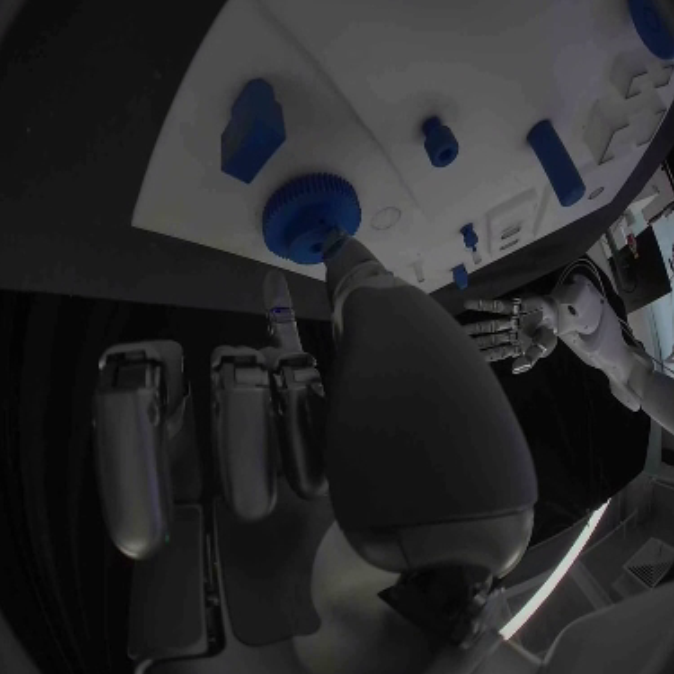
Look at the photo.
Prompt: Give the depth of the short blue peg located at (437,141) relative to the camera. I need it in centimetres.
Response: 7.9 centimetres, roughly.

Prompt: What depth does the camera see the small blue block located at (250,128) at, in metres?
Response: Depth: 0.058 metres.

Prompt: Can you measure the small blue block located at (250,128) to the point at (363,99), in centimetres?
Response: Close to 4.1 centimetres.

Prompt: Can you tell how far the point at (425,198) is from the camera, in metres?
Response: Estimated at 0.133 metres.

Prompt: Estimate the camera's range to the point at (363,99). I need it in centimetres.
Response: About 7.0 centimetres.

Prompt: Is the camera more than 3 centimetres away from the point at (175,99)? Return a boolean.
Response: true

